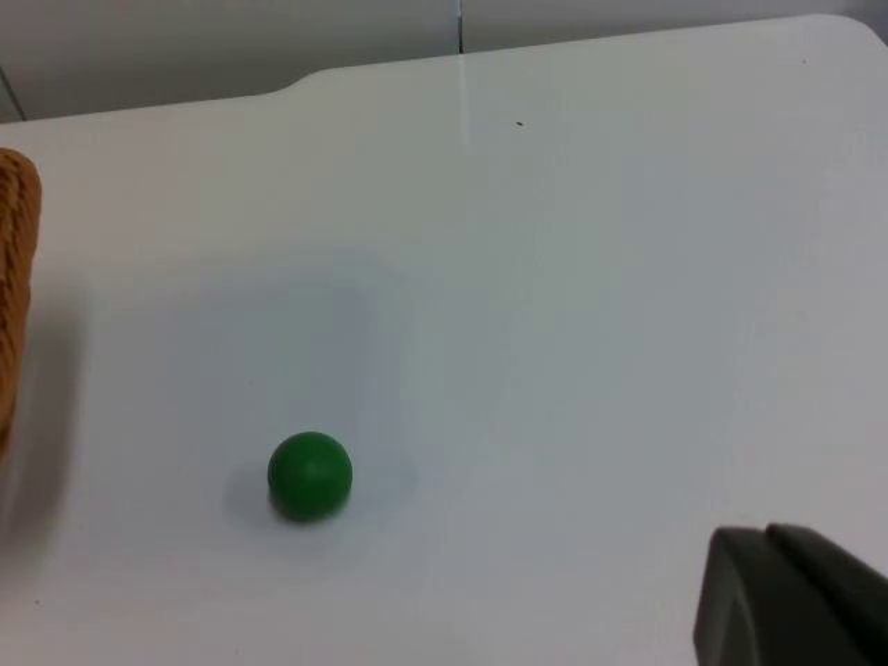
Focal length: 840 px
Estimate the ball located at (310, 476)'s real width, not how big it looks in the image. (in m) Close to 0.043 m.
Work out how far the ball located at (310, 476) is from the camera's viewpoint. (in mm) Around 423 mm.
